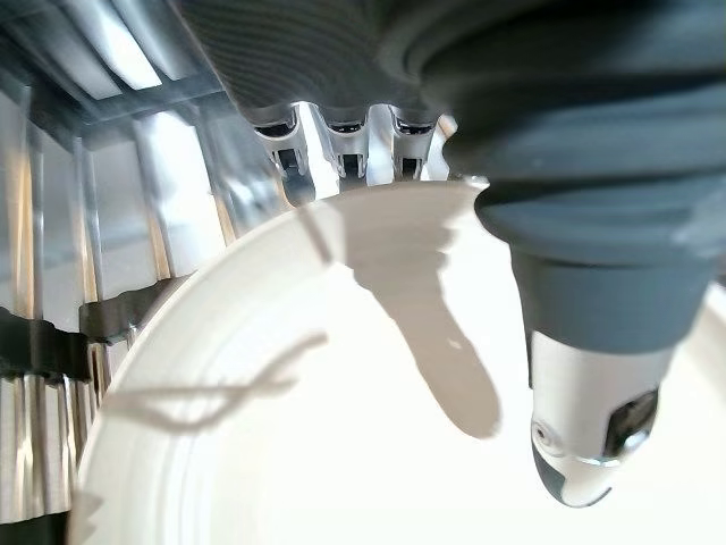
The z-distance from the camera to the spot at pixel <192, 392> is 0.144 m.
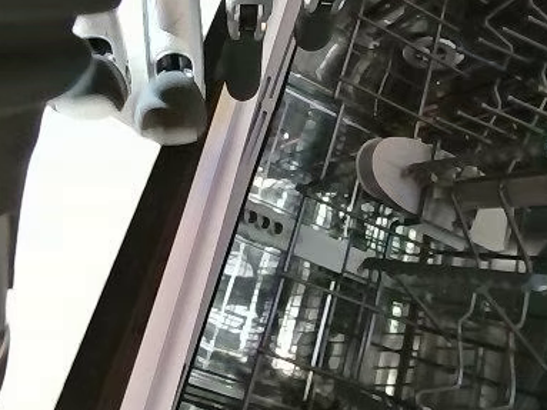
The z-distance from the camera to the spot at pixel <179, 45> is 0.129 m.
